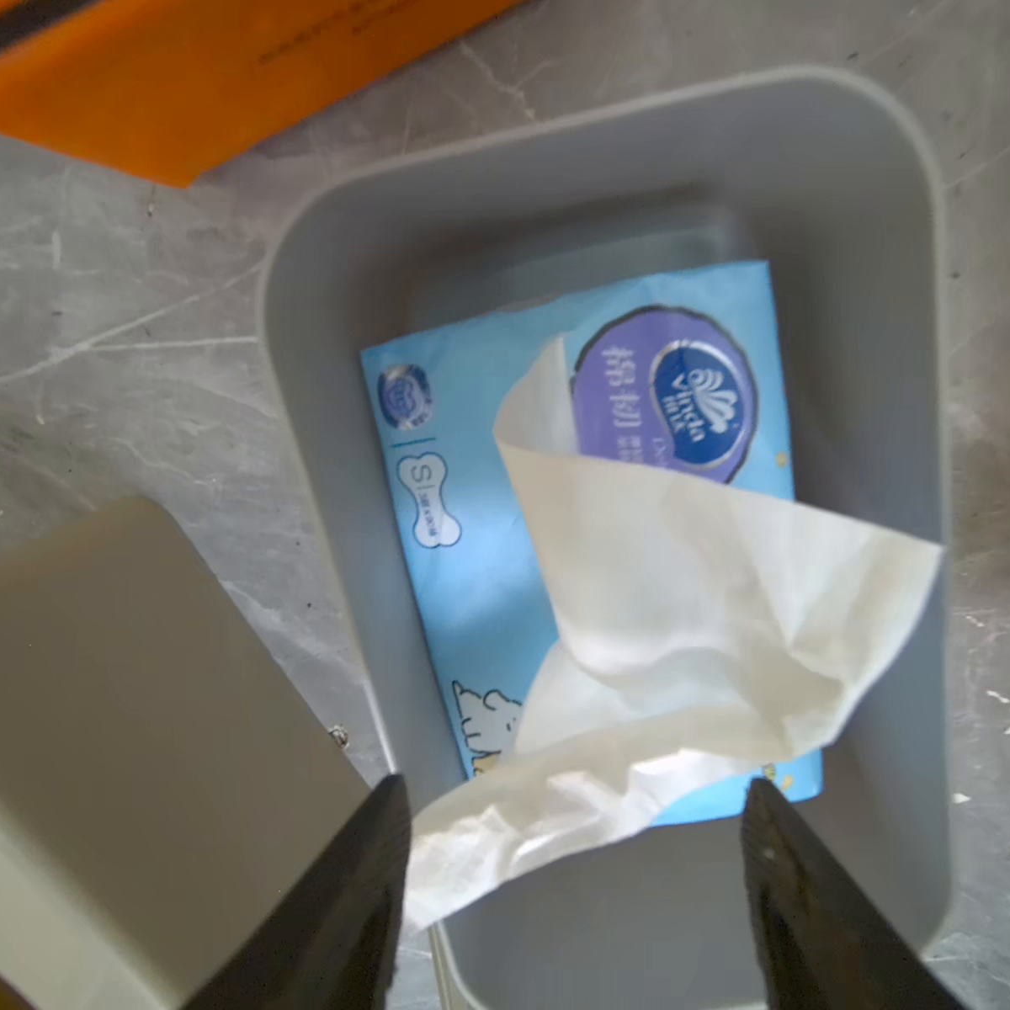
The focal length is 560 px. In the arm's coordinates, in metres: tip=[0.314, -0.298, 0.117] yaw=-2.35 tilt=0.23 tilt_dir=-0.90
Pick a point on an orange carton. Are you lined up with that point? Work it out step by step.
Orange carton: pixel (151, 89)
Where the gripper would land: (561, 649)
Gap right in the picture ≈ -0.087 m
Gap up in the picture ≈ 0.121 m
Picture right, in the arm's axes = (cos(yaw), sin(yaw)) = (cos(-2.35), sin(-2.35)) = (-0.703, -0.711)
Picture up, in the arm's axes = (-sin(yaw), cos(yaw)) = (0.711, -0.703)
Move = gap right · picture right + gap up · picture up = -0.087 · (-0.703, -0.711) + 0.121 · (0.711, -0.703) = (0.147, -0.023) m
Target = tip + move = (0.314, -0.298) + (0.147, -0.023) = (0.461, -0.321) m
Length of the move = √(0.147² + (-0.023)²) = 0.149 m
Lined up (within 0.02 m)? 0.149 ≥ 0.02, so no
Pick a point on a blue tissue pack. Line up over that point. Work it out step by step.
Blue tissue pack: pixel (672, 352)
Where the gripper would land: (561, 649)
Gap right in the picture ≈ 0.024 m
Gap up in the picture ≈ 0.071 m
Picture right, in the arm's axes = (cos(yaw), sin(yaw)) = (cos(-2.35), sin(-2.35)) = (-0.703, -0.711)
Picture up, in the arm's axes = (-sin(yaw), cos(yaw)) = (0.711, -0.703)
Move = gap right · picture right + gap up · picture up = 0.024 · (-0.703, -0.711) + 0.071 · (0.711, -0.703) = (0.034, -0.067) m
Target = tip + move = (0.314, -0.298) + (0.034, -0.067) = (0.348, -0.365) m
Length of the move = √(0.034² + (-0.067)²) = 0.075 m
Lined up to begin with (within 0.02 m)? 0.075 ≥ 0.02, so no
